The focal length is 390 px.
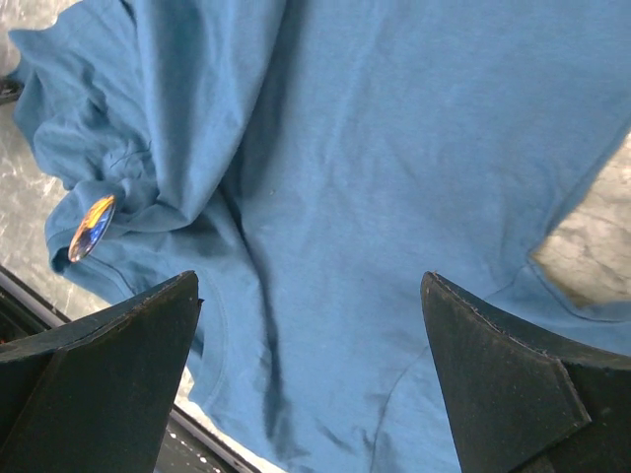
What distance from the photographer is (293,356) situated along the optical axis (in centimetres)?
29.4

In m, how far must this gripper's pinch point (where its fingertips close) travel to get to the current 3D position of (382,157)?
0.12

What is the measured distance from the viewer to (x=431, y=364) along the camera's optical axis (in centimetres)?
25.3

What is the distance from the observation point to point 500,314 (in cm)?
10.0

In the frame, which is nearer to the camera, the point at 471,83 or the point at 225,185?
the point at 471,83

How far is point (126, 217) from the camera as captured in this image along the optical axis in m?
0.23

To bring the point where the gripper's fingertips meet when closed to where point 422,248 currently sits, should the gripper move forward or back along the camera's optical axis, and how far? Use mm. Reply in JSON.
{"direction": "forward", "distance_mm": 93}

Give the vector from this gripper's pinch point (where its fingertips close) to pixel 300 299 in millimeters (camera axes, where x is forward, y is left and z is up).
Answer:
(133, 11, -29)

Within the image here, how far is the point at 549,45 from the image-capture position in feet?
0.64

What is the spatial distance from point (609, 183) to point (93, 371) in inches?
9.40

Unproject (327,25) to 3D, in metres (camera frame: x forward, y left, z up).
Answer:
(0.236, -0.003, 0.128)

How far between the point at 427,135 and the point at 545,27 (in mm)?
77

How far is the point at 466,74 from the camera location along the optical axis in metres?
0.21

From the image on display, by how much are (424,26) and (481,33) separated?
31 millimetres

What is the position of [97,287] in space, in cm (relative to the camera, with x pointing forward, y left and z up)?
(36.4, 21.4, -5.0)

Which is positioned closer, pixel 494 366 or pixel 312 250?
pixel 494 366

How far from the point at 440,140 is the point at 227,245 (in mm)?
169

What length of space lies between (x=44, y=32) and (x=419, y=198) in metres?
0.34

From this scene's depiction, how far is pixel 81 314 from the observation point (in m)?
0.40

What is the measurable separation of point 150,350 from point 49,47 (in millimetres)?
344

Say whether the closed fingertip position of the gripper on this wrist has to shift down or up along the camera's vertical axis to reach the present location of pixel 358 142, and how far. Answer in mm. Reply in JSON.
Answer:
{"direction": "up", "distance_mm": 76}

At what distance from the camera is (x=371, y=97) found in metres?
0.23

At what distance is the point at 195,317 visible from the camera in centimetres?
14.6

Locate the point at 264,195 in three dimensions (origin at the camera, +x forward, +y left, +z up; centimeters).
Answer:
(27.6, 4.2, 2.8)

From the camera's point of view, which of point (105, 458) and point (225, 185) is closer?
point (105, 458)

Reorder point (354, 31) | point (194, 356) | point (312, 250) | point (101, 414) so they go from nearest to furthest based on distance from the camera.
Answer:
point (101, 414) → point (354, 31) → point (312, 250) → point (194, 356)

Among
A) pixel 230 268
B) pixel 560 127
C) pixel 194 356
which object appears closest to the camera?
pixel 560 127
